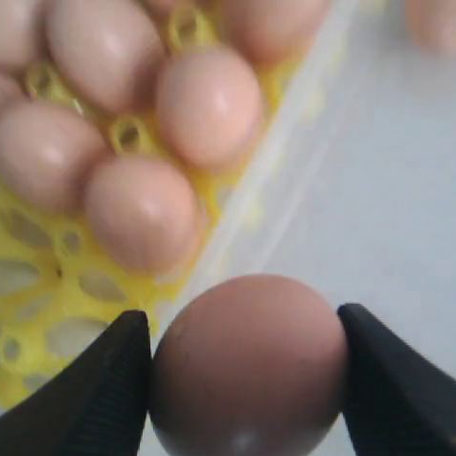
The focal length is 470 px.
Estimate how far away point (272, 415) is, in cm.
9.1
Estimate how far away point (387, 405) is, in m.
0.084
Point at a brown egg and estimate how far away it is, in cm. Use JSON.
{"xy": [248, 378], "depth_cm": 9.3}
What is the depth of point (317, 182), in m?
0.220
